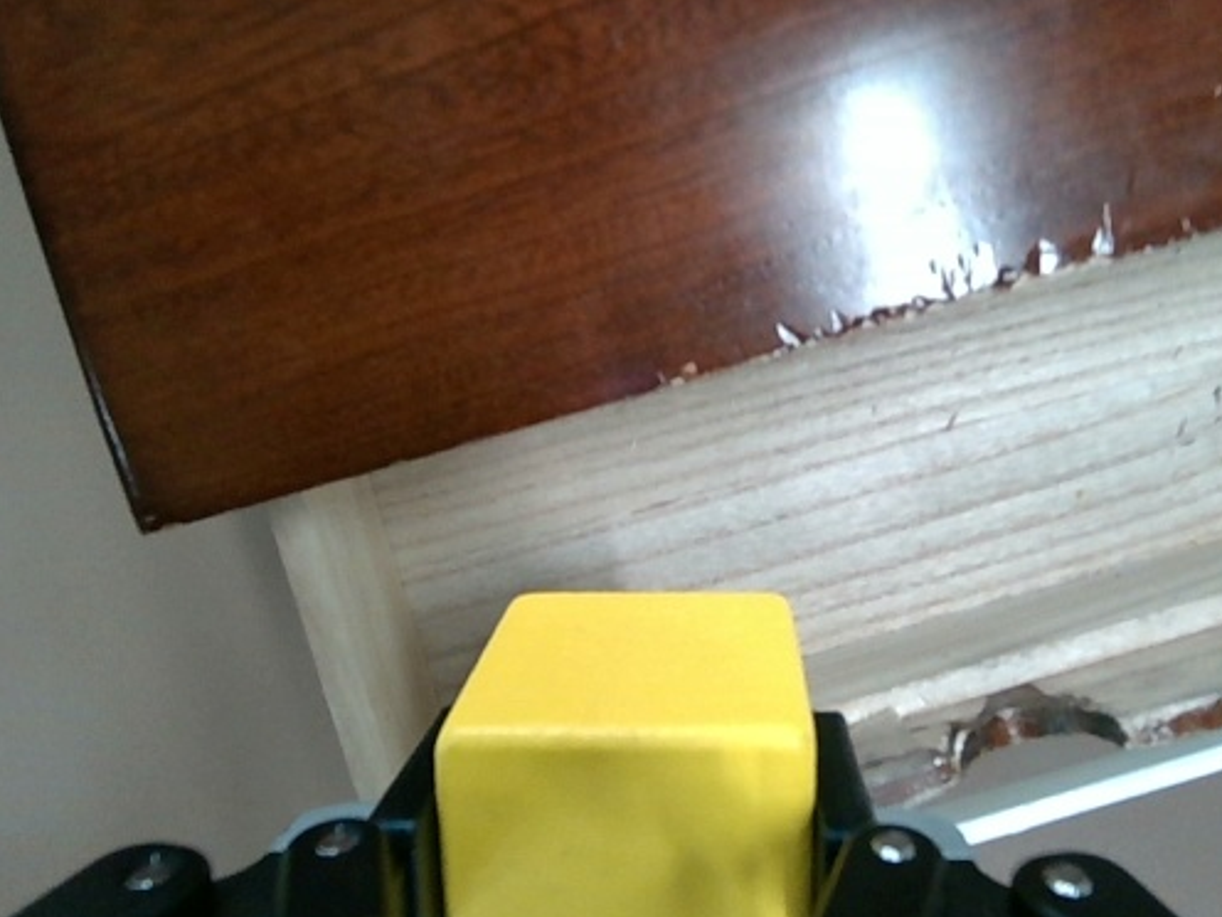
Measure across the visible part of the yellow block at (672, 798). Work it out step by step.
Real size ≈ 4.9 cm
Endpoints: (439, 798), (814, 798)
Apparent size = 814 - 439 = 375 px
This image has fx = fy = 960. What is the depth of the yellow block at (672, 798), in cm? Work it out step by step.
Distance = focal length * real size / apparent size = 960 * 4.9 / 375 = 12.5 cm
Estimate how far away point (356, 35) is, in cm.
18.9
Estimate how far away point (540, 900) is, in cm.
12.6
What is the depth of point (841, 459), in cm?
28.8
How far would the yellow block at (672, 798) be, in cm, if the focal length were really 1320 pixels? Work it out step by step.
Distance = focal length * real size / apparent size = 1320 * 4.9 / 375 = 17.2 cm
